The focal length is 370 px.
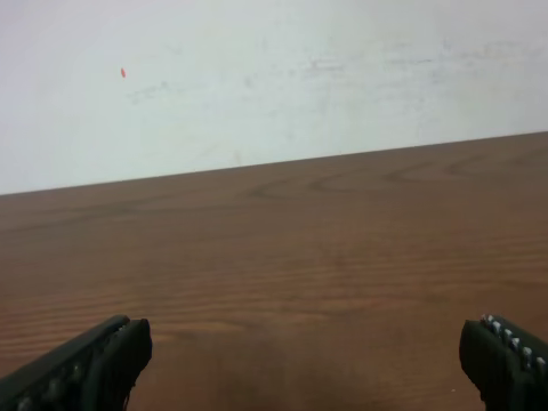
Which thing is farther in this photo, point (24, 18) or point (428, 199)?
point (24, 18)

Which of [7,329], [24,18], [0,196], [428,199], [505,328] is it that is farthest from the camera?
[0,196]

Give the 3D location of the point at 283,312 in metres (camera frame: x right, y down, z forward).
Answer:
(0.009, 0.096, 0.334)

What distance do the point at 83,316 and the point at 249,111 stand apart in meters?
0.366

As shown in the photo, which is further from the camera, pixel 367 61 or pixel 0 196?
pixel 0 196

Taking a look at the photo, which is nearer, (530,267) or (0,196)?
(530,267)

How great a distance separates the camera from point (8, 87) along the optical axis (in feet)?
1.861

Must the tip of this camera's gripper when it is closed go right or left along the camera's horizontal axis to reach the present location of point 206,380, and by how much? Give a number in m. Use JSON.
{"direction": "left", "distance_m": 0.059}

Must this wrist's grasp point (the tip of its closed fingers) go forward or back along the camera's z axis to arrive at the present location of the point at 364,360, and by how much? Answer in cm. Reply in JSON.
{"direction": "forward", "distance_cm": 18.4}

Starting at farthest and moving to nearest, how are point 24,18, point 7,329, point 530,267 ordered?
point 24,18, point 7,329, point 530,267

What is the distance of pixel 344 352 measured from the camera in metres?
0.288

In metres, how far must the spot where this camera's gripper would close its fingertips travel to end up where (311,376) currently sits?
0.204

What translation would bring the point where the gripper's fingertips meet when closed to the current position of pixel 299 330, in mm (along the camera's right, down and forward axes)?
(14, 72, 218)

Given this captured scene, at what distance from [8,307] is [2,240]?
15.9 cm

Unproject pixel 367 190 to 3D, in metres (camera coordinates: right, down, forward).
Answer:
(0.130, -0.021, 0.509)

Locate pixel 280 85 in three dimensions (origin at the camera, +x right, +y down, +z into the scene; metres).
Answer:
(0.011, -0.185, 0.570)

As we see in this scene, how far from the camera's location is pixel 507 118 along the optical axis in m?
0.603

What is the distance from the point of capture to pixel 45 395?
2.63 inches

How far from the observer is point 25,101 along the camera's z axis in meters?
0.576

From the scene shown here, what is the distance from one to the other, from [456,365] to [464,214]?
218 mm

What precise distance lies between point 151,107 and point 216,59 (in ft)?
0.411

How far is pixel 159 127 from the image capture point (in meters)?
0.599

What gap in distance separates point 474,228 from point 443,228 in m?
0.034

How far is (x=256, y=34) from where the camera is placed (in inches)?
21.12

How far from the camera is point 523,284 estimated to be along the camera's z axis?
12.54 inches

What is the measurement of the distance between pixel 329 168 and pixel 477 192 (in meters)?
0.219

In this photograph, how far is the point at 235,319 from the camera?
0.335m
